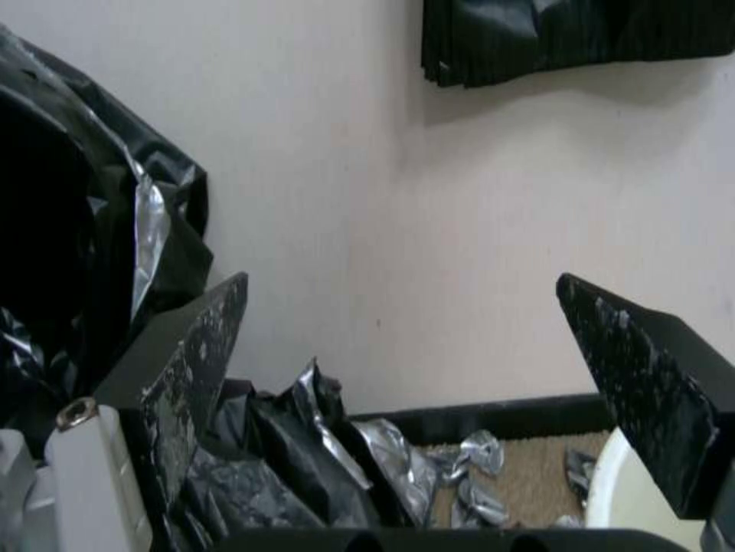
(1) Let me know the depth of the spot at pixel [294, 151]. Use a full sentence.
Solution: The spot at pixel [294, 151] lies at roughly 0.415 metres from the camera.
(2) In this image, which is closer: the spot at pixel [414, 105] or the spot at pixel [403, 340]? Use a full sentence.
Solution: The spot at pixel [414, 105] and the spot at pixel [403, 340] differ in depth, and the closer of them is the spot at pixel [414, 105].
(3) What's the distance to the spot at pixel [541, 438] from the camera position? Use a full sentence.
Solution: In camera coordinates, the spot at pixel [541, 438] has a depth of 0.547 metres.
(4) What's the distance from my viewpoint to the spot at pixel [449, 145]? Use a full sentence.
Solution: The camera depth at the spot at pixel [449, 145] is 0.412 metres.
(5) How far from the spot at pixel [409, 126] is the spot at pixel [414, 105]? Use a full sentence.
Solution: The Euclidean distance from the spot at pixel [414, 105] to the spot at pixel [409, 126] measures 0.017 metres.
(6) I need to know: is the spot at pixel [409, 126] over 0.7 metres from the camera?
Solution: Nope.
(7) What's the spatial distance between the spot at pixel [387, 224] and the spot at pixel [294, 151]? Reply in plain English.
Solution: Straight-line distance, the spot at pixel [387, 224] to the spot at pixel [294, 151]: 0.123 metres.
